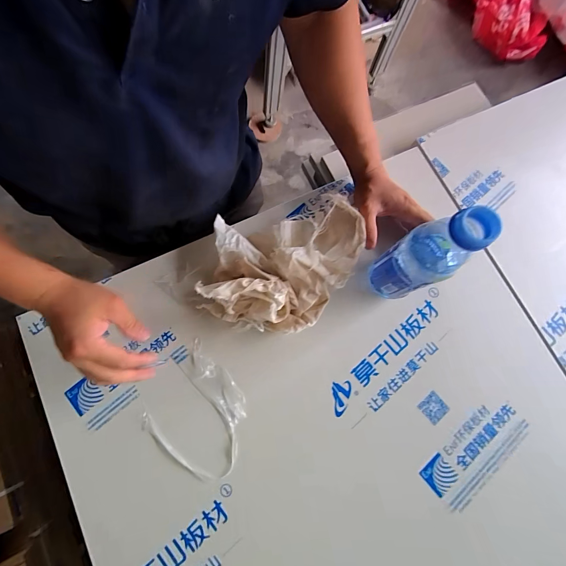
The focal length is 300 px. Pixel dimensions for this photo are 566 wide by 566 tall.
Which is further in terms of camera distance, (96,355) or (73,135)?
(96,355)

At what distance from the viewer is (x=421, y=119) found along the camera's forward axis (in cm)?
68.3

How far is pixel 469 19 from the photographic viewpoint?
184.1 cm

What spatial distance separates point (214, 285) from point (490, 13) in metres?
2.407

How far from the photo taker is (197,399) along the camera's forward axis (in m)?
0.414

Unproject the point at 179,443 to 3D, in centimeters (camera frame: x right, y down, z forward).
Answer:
(-14.0, 21.3, 39.3)

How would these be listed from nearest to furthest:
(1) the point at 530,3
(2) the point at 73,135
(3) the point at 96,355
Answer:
(2) the point at 73,135
(3) the point at 96,355
(1) the point at 530,3

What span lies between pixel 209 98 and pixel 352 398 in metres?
0.406

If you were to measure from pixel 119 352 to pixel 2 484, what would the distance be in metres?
1.010

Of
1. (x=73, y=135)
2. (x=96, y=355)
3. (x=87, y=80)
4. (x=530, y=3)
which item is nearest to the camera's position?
(x=87, y=80)

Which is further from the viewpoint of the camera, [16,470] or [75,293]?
[16,470]

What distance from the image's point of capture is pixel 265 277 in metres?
0.394

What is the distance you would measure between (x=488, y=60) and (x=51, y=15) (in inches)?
93.47

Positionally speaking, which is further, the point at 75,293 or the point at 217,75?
the point at 75,293

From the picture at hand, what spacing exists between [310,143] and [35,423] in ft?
5.646

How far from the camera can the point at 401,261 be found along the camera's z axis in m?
0.361

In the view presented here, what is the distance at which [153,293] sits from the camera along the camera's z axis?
440 millimetres

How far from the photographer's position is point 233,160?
0.418m

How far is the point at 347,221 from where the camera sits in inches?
18.33

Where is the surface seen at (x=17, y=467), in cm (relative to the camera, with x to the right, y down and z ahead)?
(-85.6, 59.4, 90.4)

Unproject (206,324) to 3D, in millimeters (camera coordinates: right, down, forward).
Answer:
(-115, 60, 439)

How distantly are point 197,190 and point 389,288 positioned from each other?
27.8 centimetres

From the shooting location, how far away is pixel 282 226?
17.54 inches
